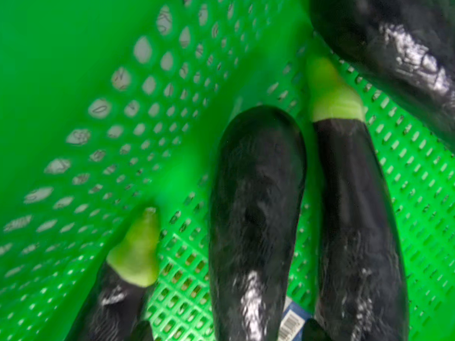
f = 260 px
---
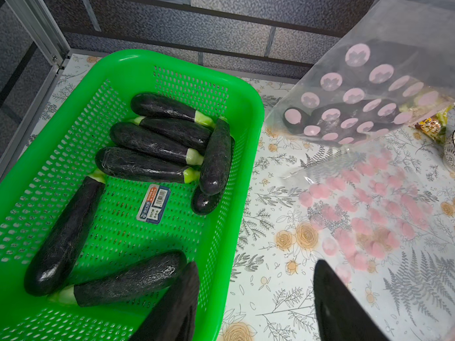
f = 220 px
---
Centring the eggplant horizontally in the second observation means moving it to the right.
